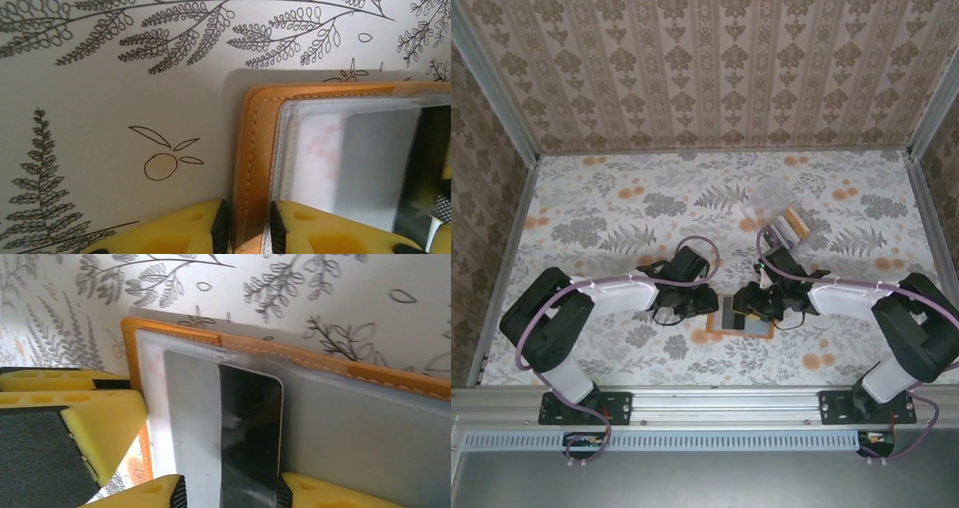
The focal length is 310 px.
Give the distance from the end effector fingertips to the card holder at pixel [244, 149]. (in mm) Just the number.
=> 23
